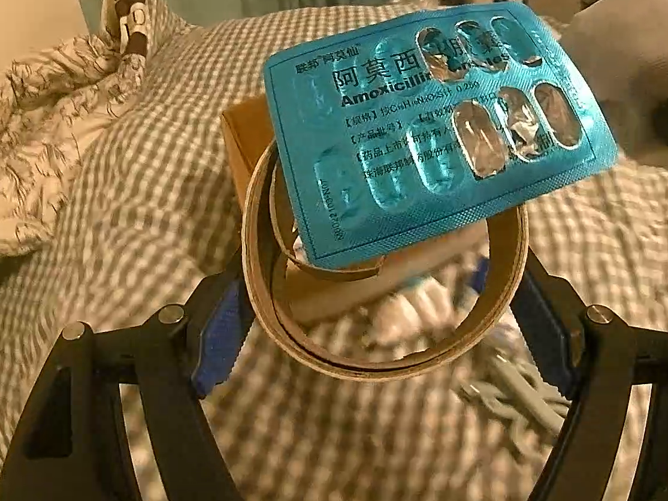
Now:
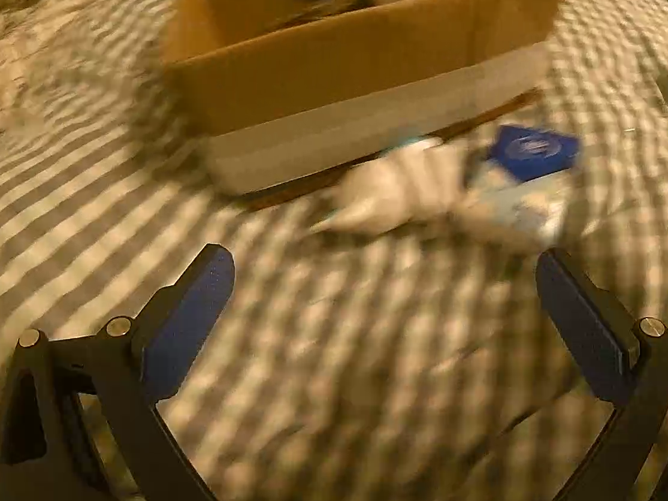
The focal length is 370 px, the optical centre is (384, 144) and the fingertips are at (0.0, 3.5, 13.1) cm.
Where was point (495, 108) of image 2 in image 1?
[478, 240]
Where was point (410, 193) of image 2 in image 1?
[421, 315]
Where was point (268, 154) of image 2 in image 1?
[319, 295]
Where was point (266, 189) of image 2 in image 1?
[318, 316]
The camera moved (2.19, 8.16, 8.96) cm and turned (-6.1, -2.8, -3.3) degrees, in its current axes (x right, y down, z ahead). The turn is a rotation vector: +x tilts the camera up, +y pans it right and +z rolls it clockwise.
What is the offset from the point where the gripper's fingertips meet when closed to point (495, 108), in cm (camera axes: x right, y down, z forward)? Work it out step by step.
Match in image 1: (478, 240)
Lens distortion: too large to triangulate
Depth ≈ 23.0 cm
Right of the camera ≈ 7.1 cm
Down from the camera ≈ -2.4 cm
From the fingertips = (right, down, depth) - fingertips = (7.1, -2.4, 23.0) - (0.0, 3.5, 13.1) = (7.1, -5.9, 9.9) cm
Would the fingertips close on that exact spot? no
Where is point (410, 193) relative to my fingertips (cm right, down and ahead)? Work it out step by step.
Match in image 1: (421, 315)
Lens distortion: too large to triangulate
Depth ≈ 18.1 cm
Right of the camera = (x - centre x) × depth / focal length = (410 - 384) × 18.1 / 370 = 1.3 cm
Down from the camera = (y - centre y) × depth / focal length = (193 - 144) × 18.1 / 370 = 2.4 cm
From the fingertips = (right, down, depth) - fingertips = (1.3, 2.4, 18.1) - (0.0, 3.5, 13.1) = (1.3, -1.1, 5.0) cm
Would the fingertips close on that exact spot? no
